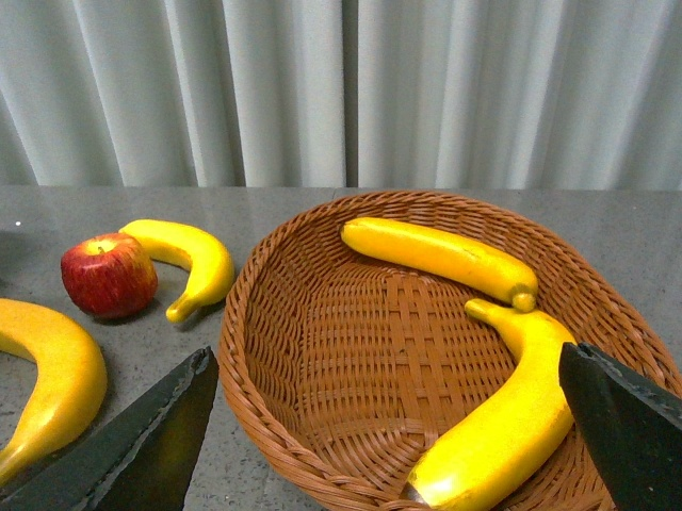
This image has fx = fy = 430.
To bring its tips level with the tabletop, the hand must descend 6 inches.
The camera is 9 inches above the tabletop.
